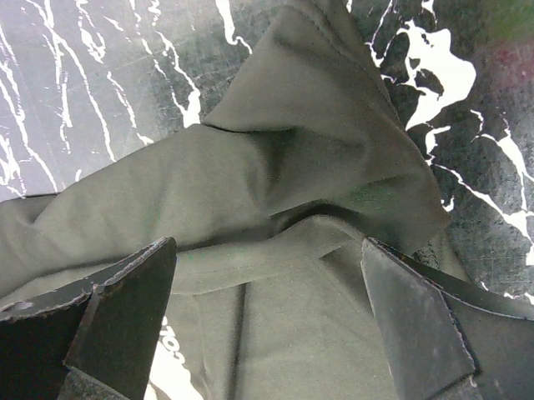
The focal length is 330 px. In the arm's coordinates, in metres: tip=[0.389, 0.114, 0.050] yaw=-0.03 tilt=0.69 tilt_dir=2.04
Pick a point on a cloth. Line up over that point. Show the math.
Cloth: pixel (303, 166)
Spot straight below the gripper: (279, 232)
Gap right in the image: about 0.011 m
Gap up in the image: about 0.034 m
Image right, in the arm's axes = (cos(yaw), sin(yaw)) = (cos(-0.03), sin(-0.03)) = (1.000, -0.030)
Image up, in the arm's axes = (-sin(yaw), cos(yaw)) = (0.030, 1.000)
Move = gap right * image right + gap up * image up = 0.011 * (1.000, -0.030) + 0.034 * (0.030, 1.000) = (0.012, 0.034) m
Goal = tip + move = (0.389, 0.114) + (0.012, 0.034) = (0.401, 0.148) m
Distance to move = sqrt(0.012^2 + 0.034^2) = 0.036 m
Lined up to begin with (within 0.02 m)? 0.036 >= 0.02, so no
